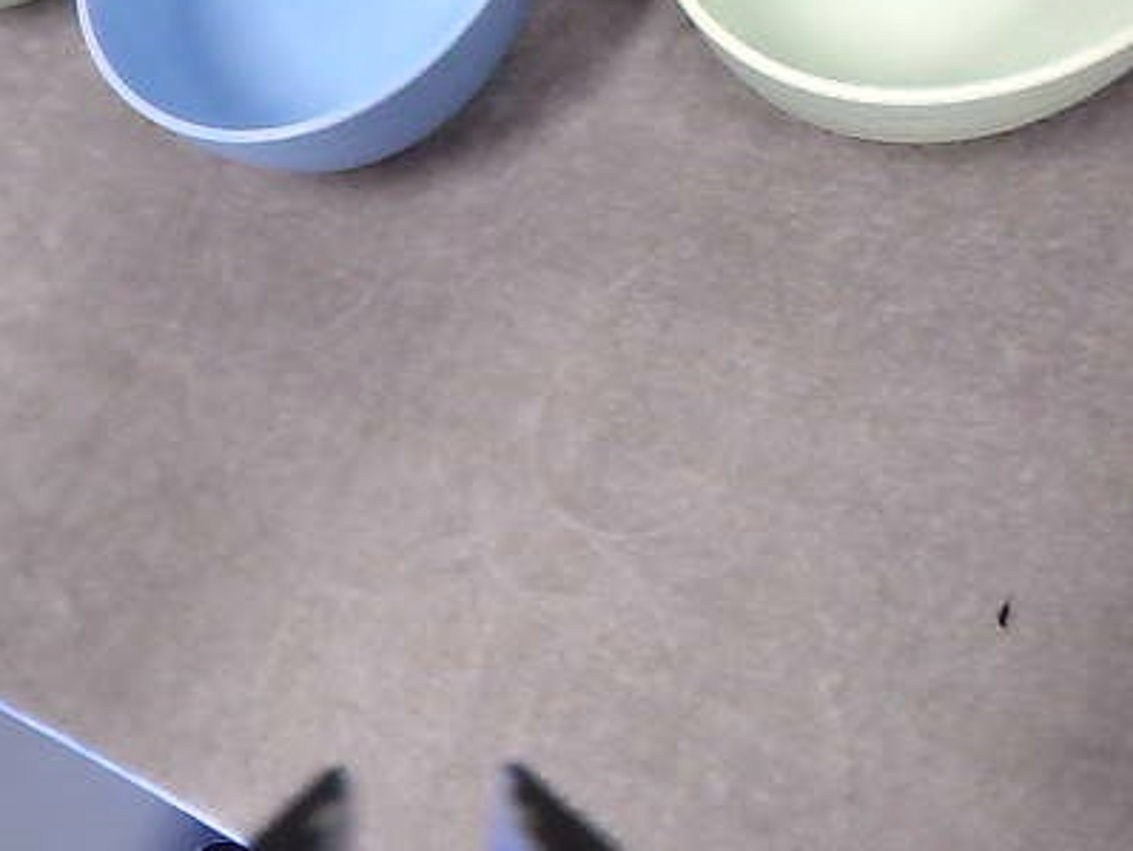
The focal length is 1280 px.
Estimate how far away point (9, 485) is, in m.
0.402
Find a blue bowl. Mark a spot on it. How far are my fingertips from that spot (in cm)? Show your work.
Where the fingertips would meet: at (425, 798), depth ≈ 13.4 cm
Blue bowl: at (300, 21), depth ≈ 40.1 cm
Forward = object depth - fingertip depth = 40.1 - 13.4 = 26.7 cm
Right of the fingertips ≈ -3.9 cm
Down from the fingertips ≈ -19.1 cm
Straight-line distance = sqrt(forward^2 + right^2 + down^2) = sqrt(26.7^2 + (-3.9)^2 + (-19.1)^2) = 33.1 cm
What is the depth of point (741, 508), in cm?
32.3
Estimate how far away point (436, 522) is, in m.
0.351
